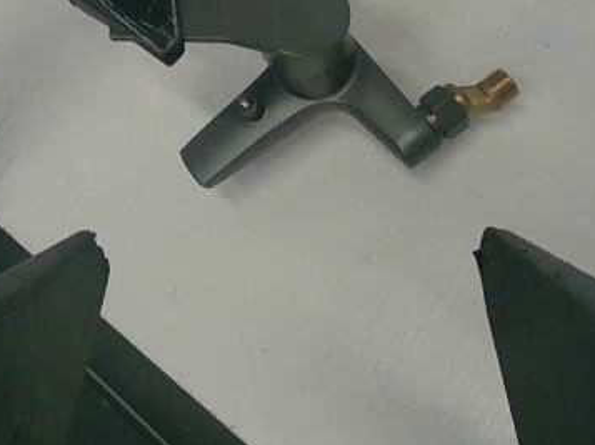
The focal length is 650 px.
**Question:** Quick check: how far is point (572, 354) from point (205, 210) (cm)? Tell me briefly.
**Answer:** Best guess: 36.9 cm.

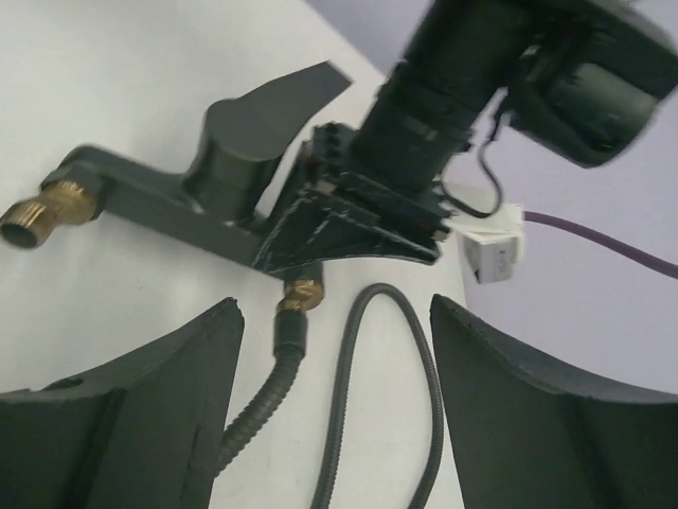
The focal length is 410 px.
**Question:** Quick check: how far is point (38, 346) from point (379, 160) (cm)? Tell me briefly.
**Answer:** Best guess: 22.5 cm.

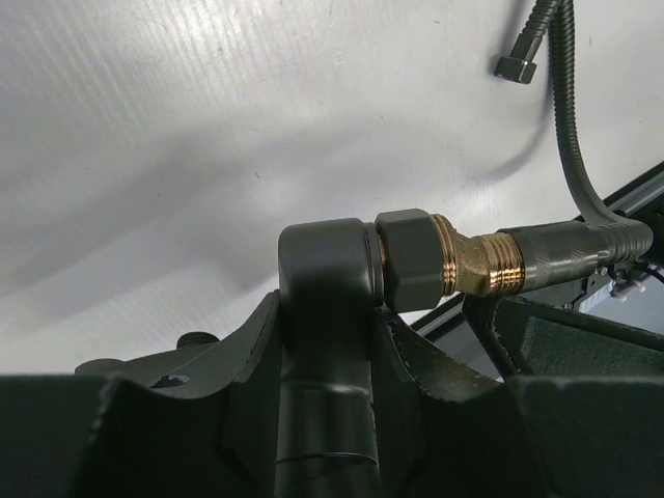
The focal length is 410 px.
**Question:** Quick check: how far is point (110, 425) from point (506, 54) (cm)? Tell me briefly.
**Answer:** Best guess: 30.7 cm.

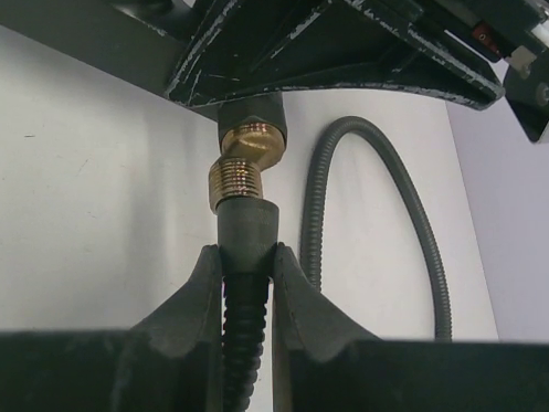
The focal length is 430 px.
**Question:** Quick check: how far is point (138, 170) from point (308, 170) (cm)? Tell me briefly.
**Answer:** Best guess: 14.1 cm.

